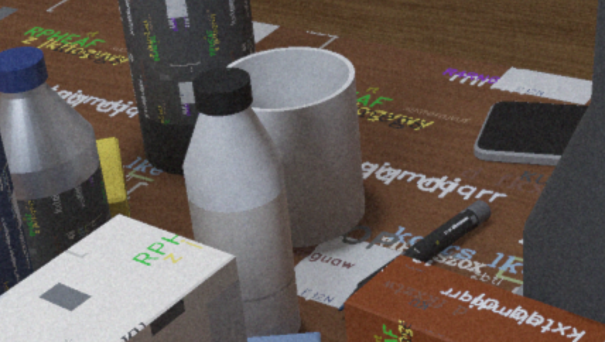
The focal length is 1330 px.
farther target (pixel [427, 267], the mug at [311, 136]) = the mug at [311, 136]
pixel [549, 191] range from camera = 46.8 cm
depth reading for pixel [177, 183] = 90.9 cm
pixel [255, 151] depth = 68.5 cm
